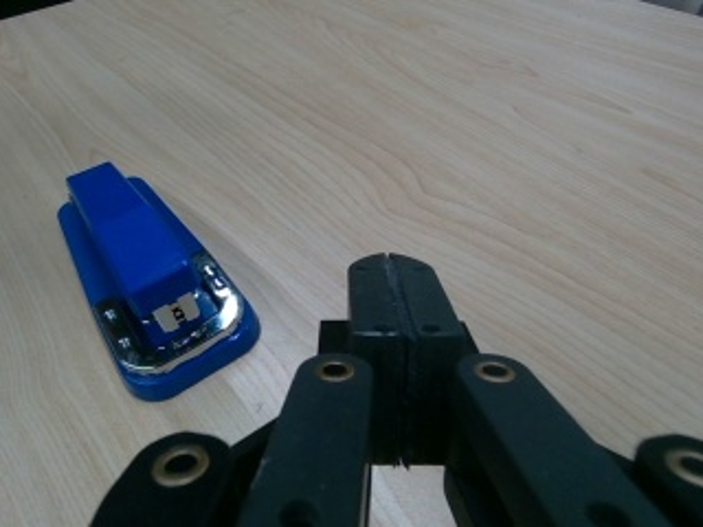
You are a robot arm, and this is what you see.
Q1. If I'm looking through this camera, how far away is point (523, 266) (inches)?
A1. Somewhere near 8.8 inches.

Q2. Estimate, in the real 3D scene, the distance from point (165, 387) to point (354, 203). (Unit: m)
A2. Best guess: 0.133 metres.

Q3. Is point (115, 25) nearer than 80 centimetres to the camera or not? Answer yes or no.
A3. Yes

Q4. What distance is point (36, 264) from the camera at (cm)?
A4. Approximately 23.4 centimetres.

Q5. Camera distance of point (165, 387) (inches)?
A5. Depth: 7.1 inches.

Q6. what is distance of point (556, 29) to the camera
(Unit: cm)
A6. Looks like 39.6 centimetres.

